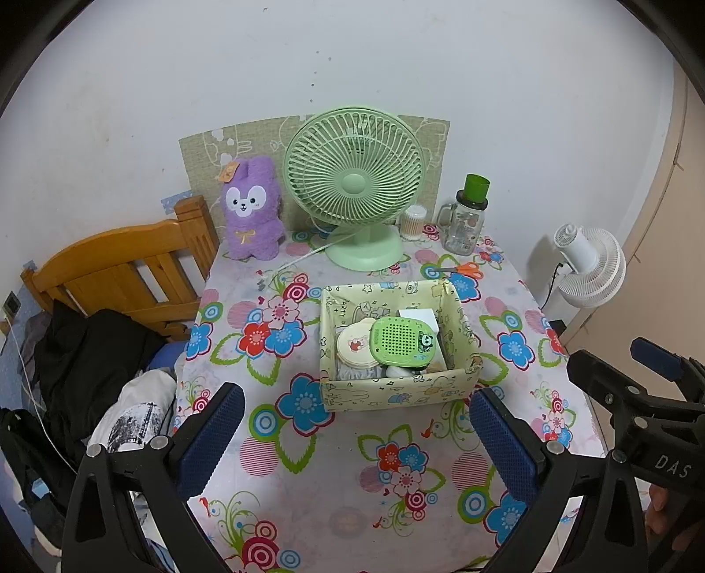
Quick check: width of the green perforated gadget?
A. 93 mm
B. 49 mm
A
What's nearer the camera in this picture, the purple plush or the green perforated gadget?
A. the green perforated gadget
B. the purple plush
A
depth from camera for the green desk fan
A. 155 mm
B. 745 mm
C. 1631 mm
D. 340 mm
D
